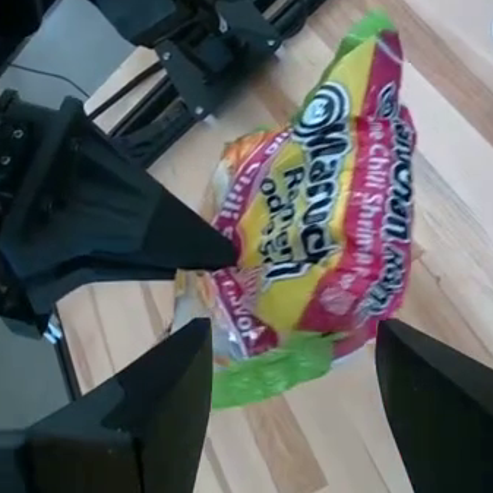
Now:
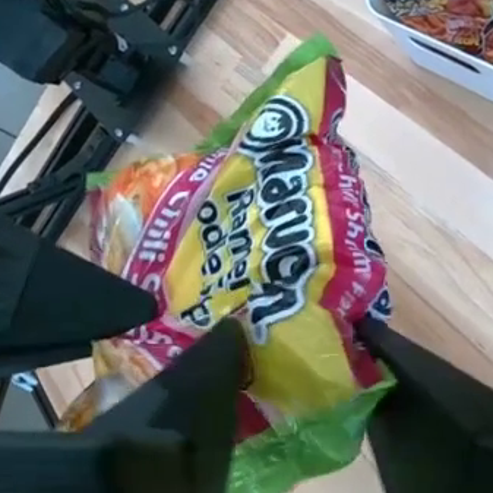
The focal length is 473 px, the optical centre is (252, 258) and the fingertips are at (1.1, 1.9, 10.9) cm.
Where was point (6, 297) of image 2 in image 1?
[137, 226]
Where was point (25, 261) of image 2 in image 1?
[152, 201]
